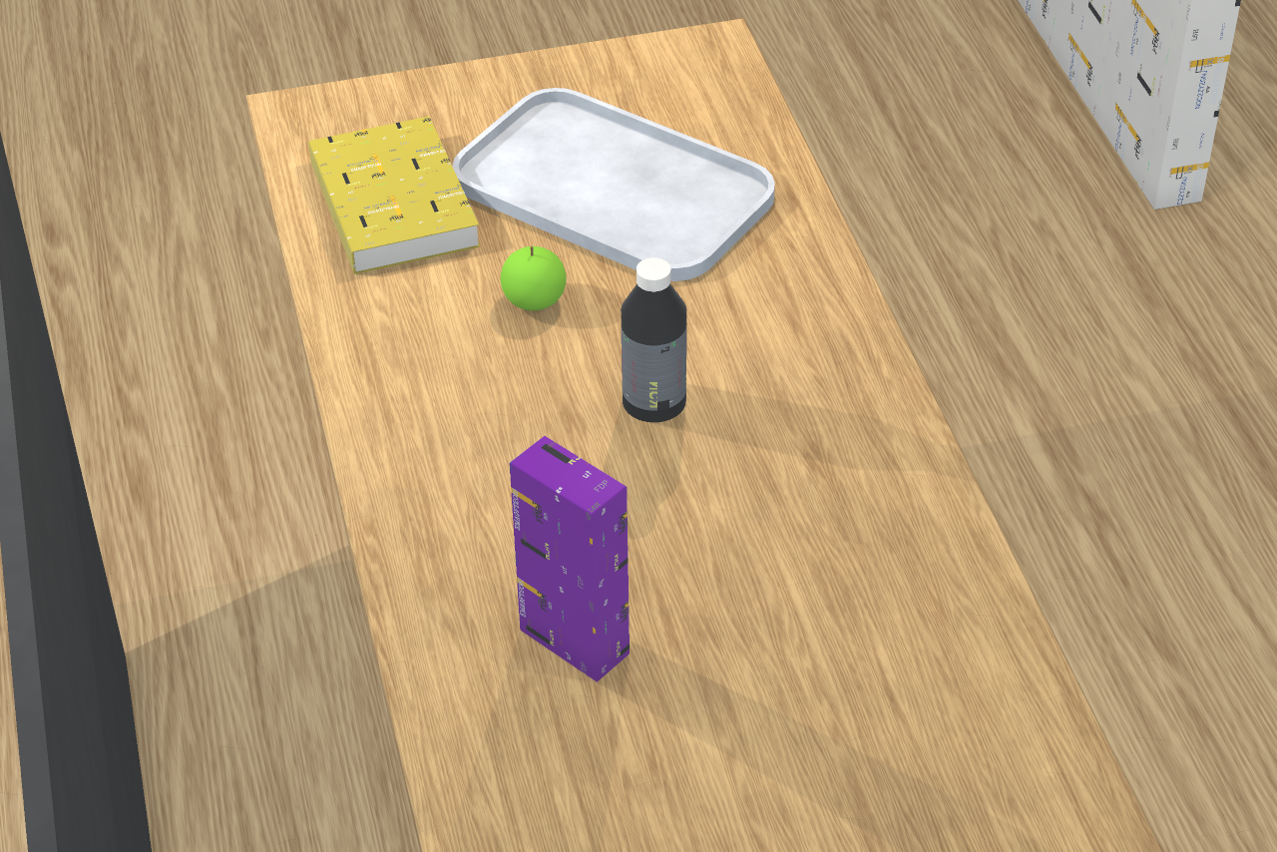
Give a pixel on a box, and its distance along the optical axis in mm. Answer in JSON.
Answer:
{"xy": [571, 557], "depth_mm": 1880}

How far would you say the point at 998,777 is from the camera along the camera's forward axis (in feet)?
6.19

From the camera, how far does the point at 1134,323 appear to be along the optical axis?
11.610 feet

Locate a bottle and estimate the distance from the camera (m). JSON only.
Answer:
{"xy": [653, 345], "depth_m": 2.115}

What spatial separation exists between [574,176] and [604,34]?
1.70m

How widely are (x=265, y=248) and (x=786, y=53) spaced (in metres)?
0.96

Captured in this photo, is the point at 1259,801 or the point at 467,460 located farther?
the point at 1259,801

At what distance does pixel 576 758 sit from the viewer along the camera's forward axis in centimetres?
190.5

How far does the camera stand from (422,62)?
4.03 metres

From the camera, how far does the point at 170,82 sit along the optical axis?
3991 mm

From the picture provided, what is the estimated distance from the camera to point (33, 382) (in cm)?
231.6

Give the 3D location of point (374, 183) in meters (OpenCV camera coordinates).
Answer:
(-0.261, -0.240, 2.389)

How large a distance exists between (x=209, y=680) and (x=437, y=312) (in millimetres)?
953

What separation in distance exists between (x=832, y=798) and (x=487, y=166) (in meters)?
0.85

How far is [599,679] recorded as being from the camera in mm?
1961

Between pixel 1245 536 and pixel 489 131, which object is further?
pixel 1245 536

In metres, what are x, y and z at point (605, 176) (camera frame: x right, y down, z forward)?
(-0.034, -0.252, 2.434)

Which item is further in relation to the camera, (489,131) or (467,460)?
(489,131)

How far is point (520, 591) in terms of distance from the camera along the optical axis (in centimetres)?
196.5
